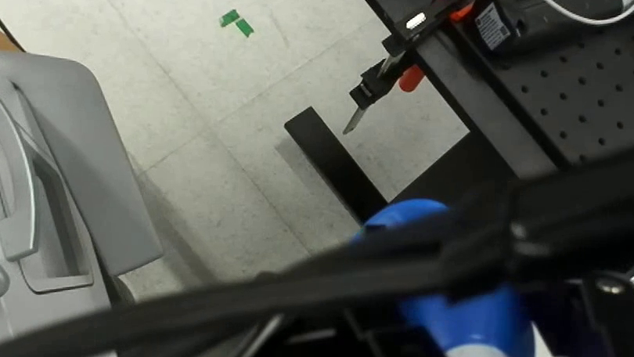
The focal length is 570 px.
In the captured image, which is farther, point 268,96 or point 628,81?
point 268,96

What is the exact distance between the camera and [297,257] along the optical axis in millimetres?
1193

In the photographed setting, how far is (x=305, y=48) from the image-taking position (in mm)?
1300

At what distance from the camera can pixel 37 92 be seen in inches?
21.54

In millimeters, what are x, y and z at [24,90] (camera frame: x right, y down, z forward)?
(-265, -80, 547)

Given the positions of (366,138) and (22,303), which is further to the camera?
(366,138)

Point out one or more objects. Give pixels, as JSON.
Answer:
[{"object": "bottle", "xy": [474, 319]}]

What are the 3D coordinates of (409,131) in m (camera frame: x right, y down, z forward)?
(0.204, -0.104, 1.251)

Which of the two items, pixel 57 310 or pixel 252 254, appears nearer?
pixel 57 310

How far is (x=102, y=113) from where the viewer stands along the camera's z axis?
0.551 metres

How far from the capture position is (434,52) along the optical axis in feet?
1.640

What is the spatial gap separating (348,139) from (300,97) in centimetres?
14.6

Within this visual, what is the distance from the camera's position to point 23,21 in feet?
4.070

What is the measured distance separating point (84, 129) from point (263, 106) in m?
0.732

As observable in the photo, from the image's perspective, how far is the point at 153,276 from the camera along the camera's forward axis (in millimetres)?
1156

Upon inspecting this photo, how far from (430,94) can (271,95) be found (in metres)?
0.352

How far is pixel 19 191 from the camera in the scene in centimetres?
39.8

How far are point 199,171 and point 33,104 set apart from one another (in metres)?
0.674
